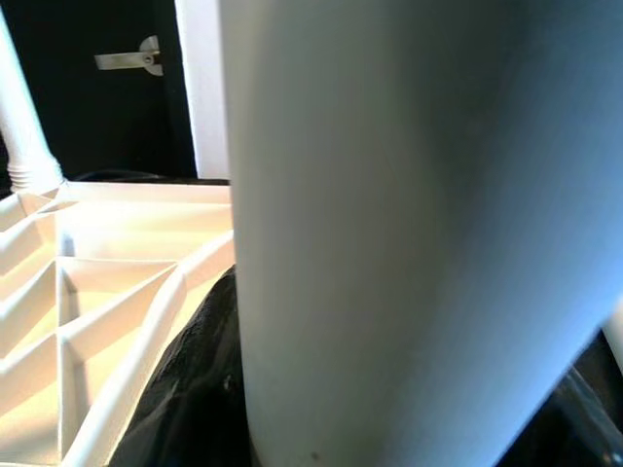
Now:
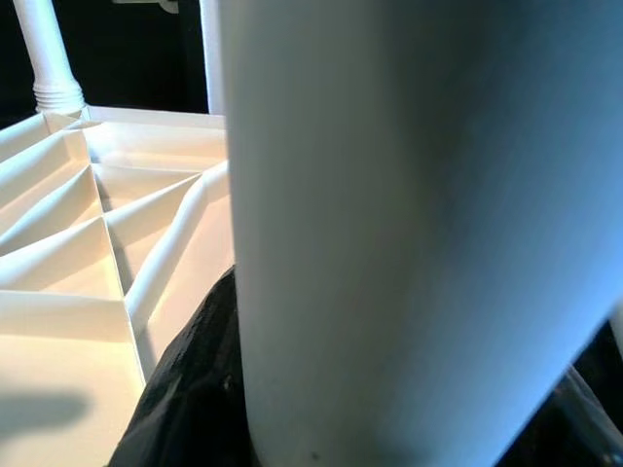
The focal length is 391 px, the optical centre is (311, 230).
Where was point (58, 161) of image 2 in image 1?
[24, 251]
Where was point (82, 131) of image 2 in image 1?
[53, 215]
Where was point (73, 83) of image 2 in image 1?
[51, 159]
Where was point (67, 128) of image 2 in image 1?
[39, 212]
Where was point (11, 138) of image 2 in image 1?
out of view
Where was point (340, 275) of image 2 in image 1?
out of view
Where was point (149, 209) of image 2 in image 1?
[115, 316]
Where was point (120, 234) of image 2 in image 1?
[77, 355]
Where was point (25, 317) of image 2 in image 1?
out of view
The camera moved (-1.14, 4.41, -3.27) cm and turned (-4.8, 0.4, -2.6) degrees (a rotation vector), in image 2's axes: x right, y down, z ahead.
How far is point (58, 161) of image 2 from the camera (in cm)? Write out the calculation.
Same point in image 1: (24, 251)
Lens distortion: small
With the camera's turn undone = (24, 251) rotated by (4.8, -0.4, 2.6) degrees = (20, 205)
Disparity in y = 205 - 161 = 44 px
Pixels from centre = 205 - 230 = -25 px
Depth = (focal length * move down - pixels from centre * move ahead) / disparity = (391 * 4.41 - (-25) * (-3.27)) / 44 = (1724.31 - 81.75) / 44 = 1642.56 / 44 = 37.3 cm
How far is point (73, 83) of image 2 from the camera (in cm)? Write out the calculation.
Same point in image 1: (51, 159)
Lens distortion: small
With the camera's turn undone = (51, 159) rotated by (4.8, -0.4, 2.6) degrees = (46, 112)
Disparity in y = 112 - 83 = 29 px
Pixels from centre = 112 - 230 = -118 px
Depth = (focal length * move down - pixels from centre * move ahead) / disparity = (391 * 4.41 - (-118) * (-3.27)) / 29 = (1724.31 - 385.86) / 29 = 1338.45 / 29 = 46.2 cm
